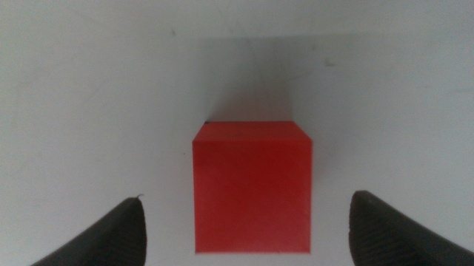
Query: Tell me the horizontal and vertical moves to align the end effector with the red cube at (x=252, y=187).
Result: 0.001m right; 0.006m up
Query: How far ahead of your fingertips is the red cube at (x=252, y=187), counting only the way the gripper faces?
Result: About 0.009m
